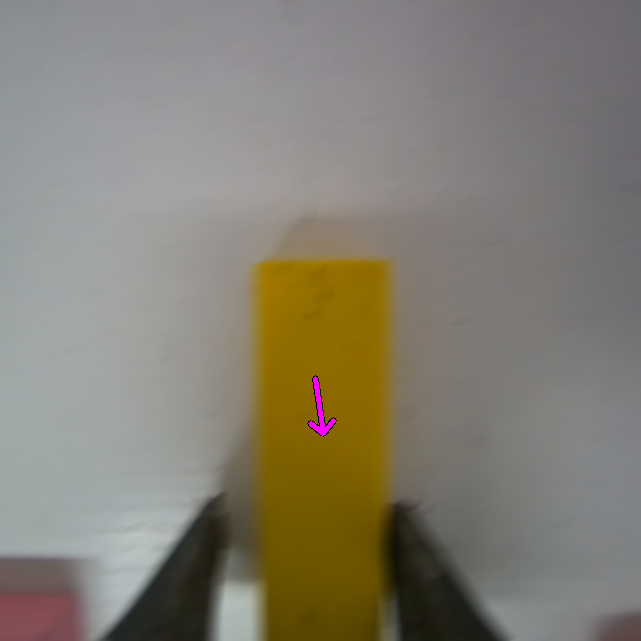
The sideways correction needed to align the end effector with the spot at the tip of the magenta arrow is 0.2 centimeters right.
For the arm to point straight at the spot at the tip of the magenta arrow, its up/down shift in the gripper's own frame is 3.1 centimeters up.
